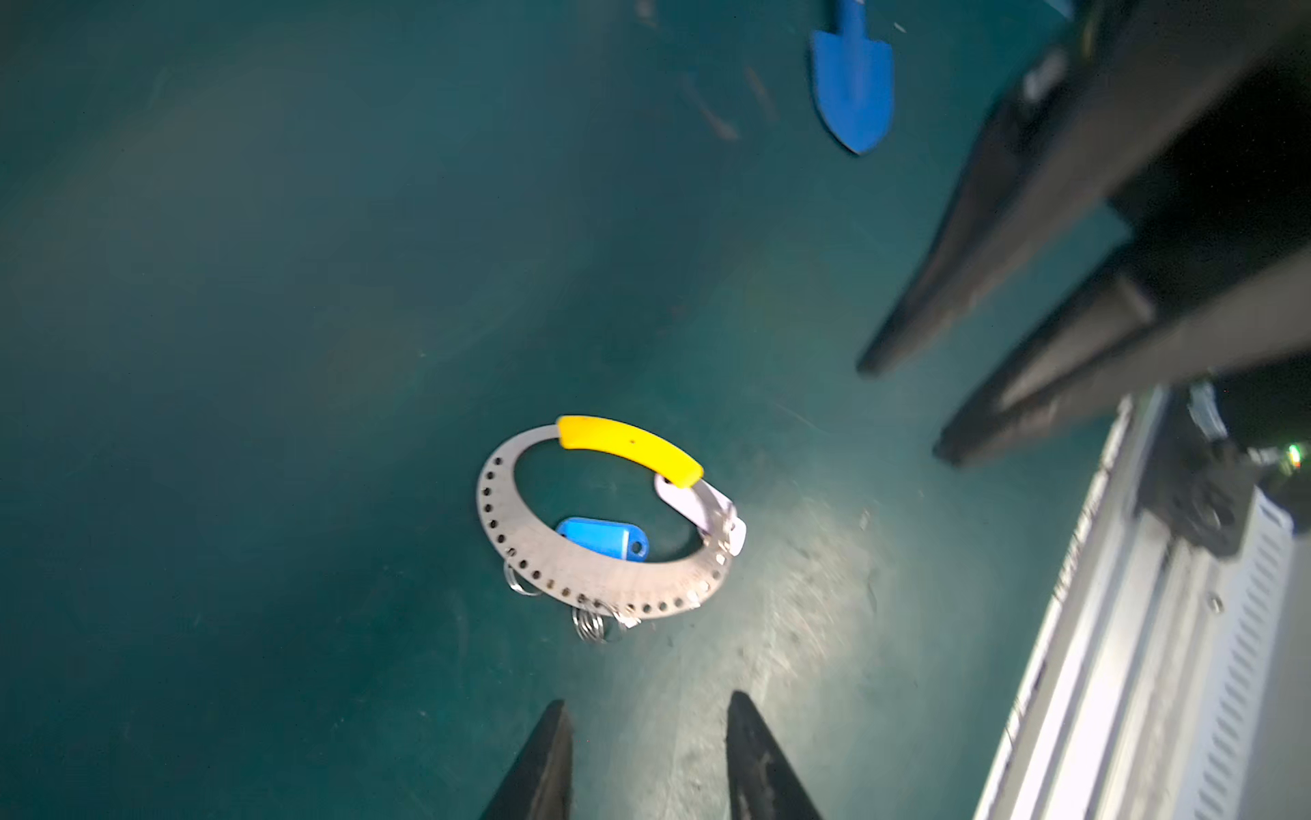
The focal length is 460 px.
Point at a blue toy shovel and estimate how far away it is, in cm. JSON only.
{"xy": [853, 61], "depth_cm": 33.7}
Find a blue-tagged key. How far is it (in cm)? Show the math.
Location: (616, 539)
Endpoints: (555, 529), (648, 546)
Apparent size = √((648 - 555)² + (546 - 529)²) = 95 px
Physical size ≈ 4.8 cm
Distance from the camera = focal length × physical size / apparent size = 460 × 4.8 / 95 = 23.2 cm
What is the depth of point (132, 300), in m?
0.22
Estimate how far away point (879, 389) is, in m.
0.29
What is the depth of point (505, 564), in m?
0.22
